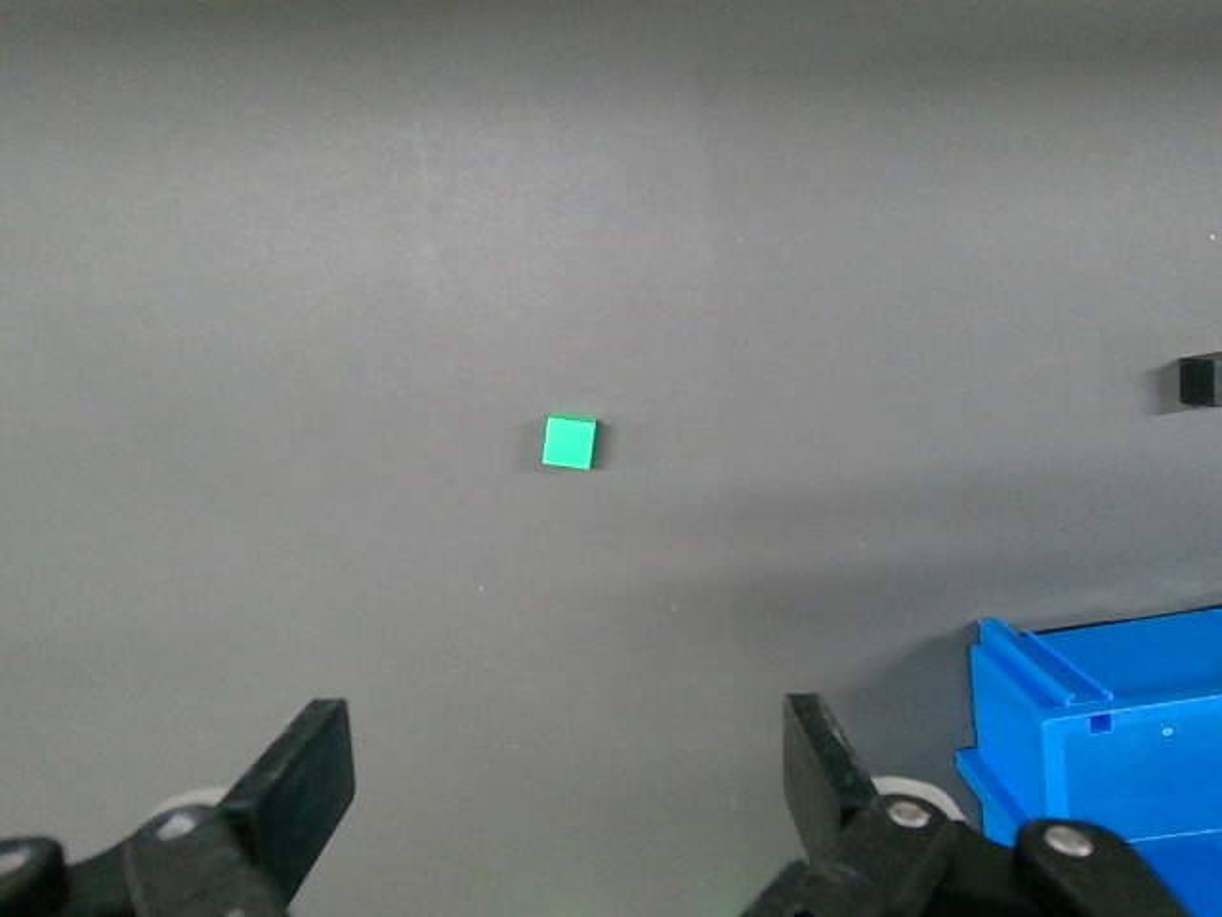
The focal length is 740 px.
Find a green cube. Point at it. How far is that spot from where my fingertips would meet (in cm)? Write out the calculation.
Where the fingertips would meet: pixel (570, 746), depth ≈ 16.4 cm
Green cube: pixel (569, 434), depth ≈ 54.8 cm
Ahead = object depth - fingertip depth = 54.8 - 16.4 = 38.4 cm
Right of the fingertips ≈ -2.4 cm
Down from the fingertips ≈ -8.6 cm
Total distance = sqrt(ahead^2 + right^2 + down^2) = sqrt(38.4^2 + (-2.4)^2 + (-8.6)^2) = 39.4 cm
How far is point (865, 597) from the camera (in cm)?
59.8
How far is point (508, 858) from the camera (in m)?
0.654
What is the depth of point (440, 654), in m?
0.618
